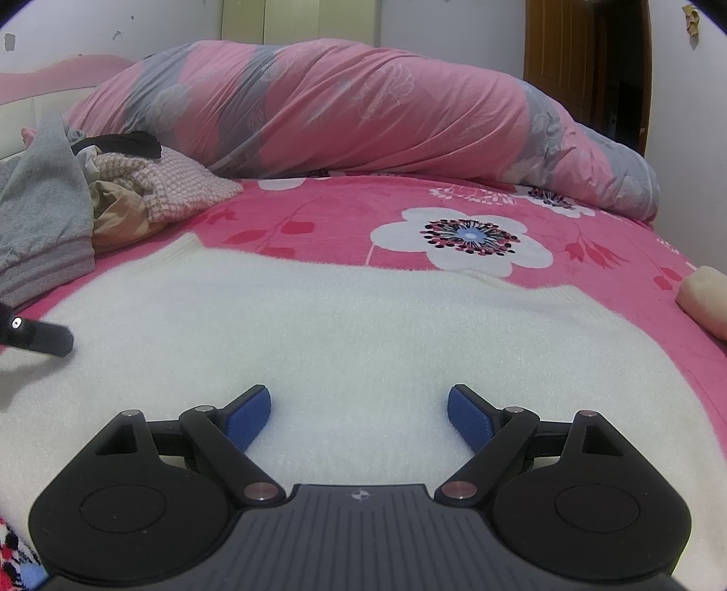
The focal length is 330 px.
Judge whether the spot at 97,386 lies more than 7in away from the camera.
no

What distance is the pink floral bedsheet at 327,218 from the camera at?
18.7in from the camera.

camera to the spot at 571,83 distance pls
64.0in, roughly.

What's the z-distance of the spot at 408,35 from the camera?
Depth: 71.2in.

